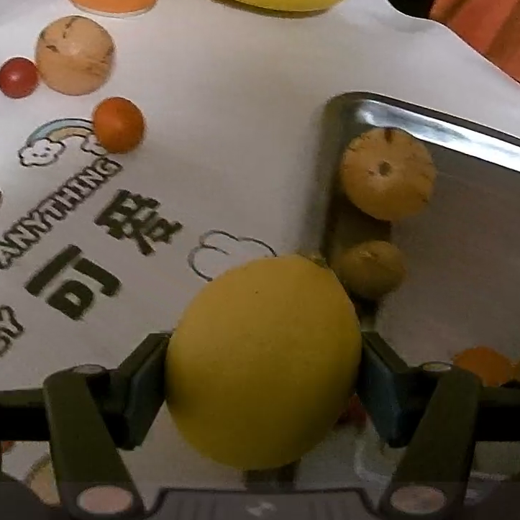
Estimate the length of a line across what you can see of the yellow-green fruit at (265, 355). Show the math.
Real size ≈ 5.8 cm
Endpoints: (214, 459), (313, 262)
Apparent size = √((313 − 214)² + (459 − 262)²) = 220 px
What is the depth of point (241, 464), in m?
0.128
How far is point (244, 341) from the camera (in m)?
0.125
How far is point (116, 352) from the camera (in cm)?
19.8
